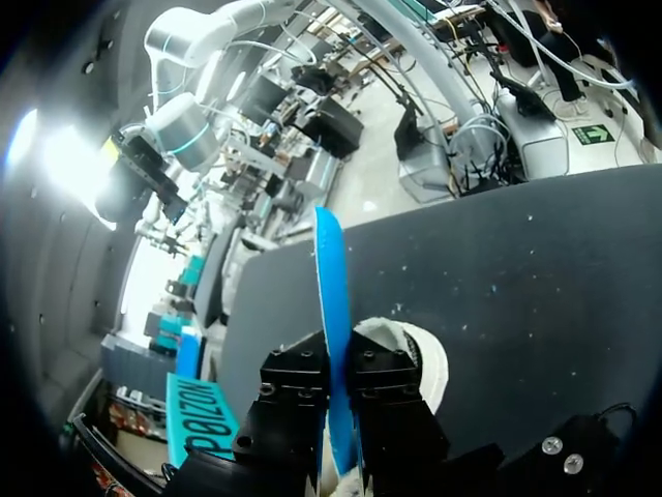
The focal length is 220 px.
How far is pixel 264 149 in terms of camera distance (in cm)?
203.4

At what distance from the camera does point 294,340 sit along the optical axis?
0.293m

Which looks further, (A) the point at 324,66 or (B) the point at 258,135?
(A) the point at 324,66

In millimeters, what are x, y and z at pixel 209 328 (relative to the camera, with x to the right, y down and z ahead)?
(-746, 431, 1070)

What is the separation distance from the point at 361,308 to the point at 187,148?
0.426 m

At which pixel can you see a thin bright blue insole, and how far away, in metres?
(329,281), 0.092 metres

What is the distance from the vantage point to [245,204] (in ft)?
10.578

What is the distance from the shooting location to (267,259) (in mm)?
496

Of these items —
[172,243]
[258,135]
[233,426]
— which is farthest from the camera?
[258,135]

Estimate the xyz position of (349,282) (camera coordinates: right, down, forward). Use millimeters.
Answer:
(14, 33, 261)

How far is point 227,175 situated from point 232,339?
3.436 metres

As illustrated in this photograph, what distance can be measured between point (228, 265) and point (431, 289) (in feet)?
3.851

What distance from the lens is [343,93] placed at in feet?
11.073

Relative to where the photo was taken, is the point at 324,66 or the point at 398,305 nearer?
the point at 398,305

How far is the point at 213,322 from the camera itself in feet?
3.427

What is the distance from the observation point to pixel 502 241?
13.6cm

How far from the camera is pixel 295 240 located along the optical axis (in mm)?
2145

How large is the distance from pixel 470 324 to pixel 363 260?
0.465ft

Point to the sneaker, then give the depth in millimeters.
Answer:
[419, 357], 121 millimeters
